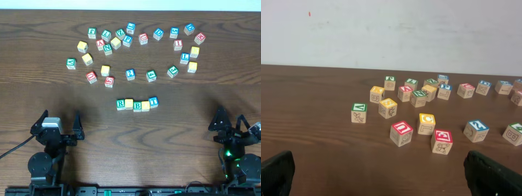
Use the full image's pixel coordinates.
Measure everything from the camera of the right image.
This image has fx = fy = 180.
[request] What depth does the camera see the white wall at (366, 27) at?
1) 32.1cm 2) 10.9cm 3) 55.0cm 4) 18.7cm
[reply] 3) 55.0cm
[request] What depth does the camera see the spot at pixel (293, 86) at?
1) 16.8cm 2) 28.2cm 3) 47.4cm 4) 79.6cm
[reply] 3) 47.4cm
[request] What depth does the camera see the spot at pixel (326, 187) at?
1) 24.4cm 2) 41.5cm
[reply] 1) 24.4cm
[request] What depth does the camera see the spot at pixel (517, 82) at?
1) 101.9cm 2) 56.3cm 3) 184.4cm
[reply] 2) 56.3cm
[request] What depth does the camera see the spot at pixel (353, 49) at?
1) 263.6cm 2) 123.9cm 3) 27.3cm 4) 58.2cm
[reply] 4) 58.2cm
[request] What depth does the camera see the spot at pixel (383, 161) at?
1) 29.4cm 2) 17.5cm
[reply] 1) 29.4cm
